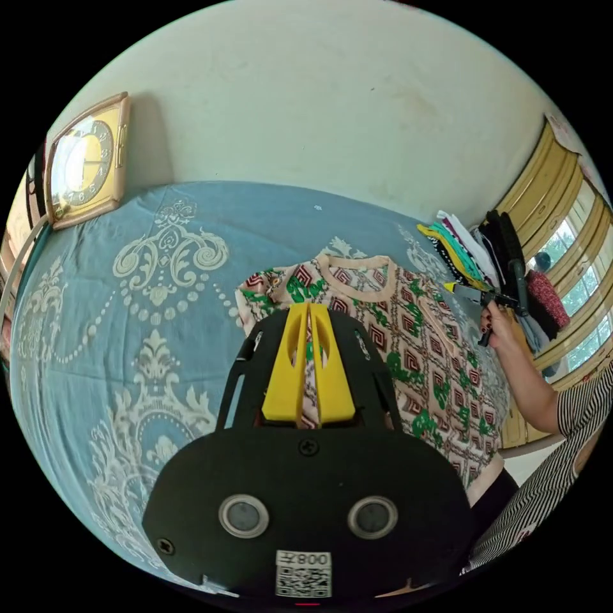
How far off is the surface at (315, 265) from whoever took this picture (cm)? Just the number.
35.9

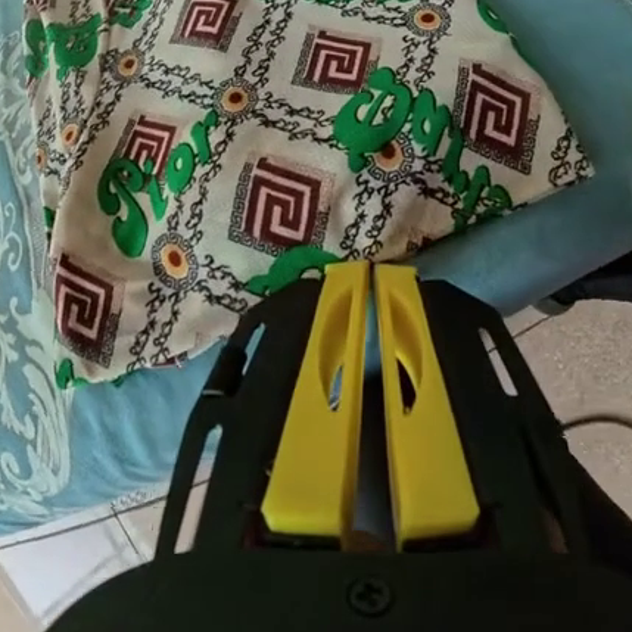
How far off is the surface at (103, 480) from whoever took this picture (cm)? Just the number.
29.2

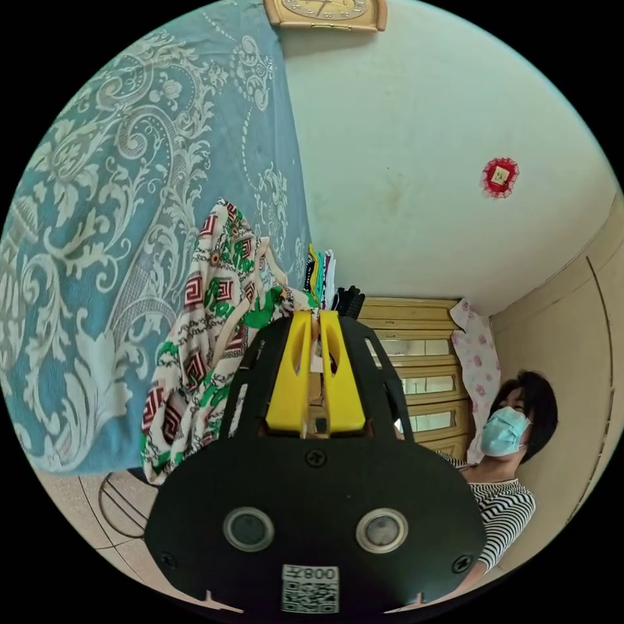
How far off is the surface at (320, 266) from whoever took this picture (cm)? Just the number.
131.4

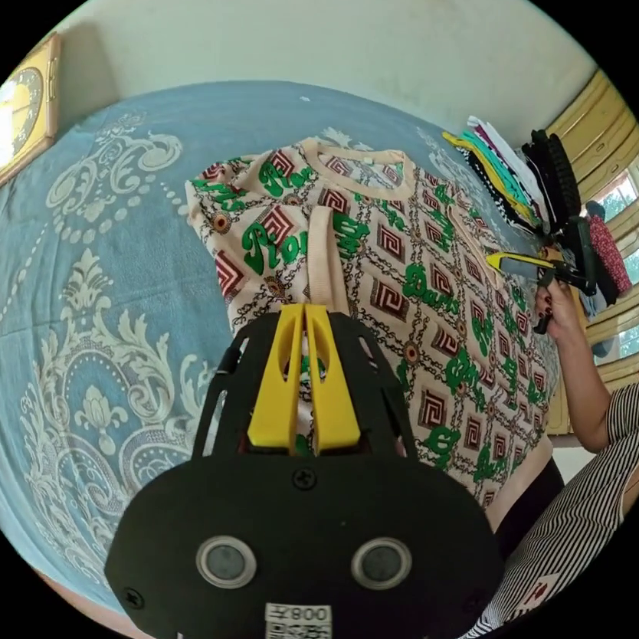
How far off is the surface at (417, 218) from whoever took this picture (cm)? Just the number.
32.0

